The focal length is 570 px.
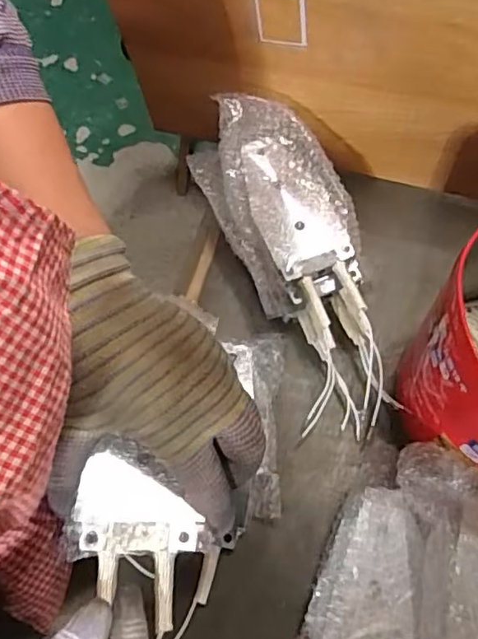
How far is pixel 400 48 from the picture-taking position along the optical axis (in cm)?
38.1

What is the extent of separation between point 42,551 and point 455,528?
240 mm

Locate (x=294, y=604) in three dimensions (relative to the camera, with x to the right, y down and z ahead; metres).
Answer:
(0.038, 0.189, 0.380)

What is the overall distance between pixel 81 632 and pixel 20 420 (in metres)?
0.133

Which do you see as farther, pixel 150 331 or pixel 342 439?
pixel 342 439

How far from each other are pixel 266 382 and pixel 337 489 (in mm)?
92

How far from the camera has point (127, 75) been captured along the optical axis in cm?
163.4

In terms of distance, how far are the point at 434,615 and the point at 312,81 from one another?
1.229 feet

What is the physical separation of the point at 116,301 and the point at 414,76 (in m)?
0.272

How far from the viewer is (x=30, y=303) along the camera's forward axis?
17.7 centimetres

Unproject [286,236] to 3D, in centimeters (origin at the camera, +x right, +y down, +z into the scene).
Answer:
(3.7, -6.3, 42.4)

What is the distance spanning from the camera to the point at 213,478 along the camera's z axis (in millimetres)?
287

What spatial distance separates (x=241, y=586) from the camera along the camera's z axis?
15.19 inches

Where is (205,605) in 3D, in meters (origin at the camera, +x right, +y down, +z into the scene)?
(-0.021, 0.189, 0.380)

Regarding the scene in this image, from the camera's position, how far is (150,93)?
0.503 m

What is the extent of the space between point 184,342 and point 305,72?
25.3 centimetres

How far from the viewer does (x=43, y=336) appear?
7.35 inches

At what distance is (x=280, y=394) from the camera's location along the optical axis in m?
0.434

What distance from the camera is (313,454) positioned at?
41.5 centimetres
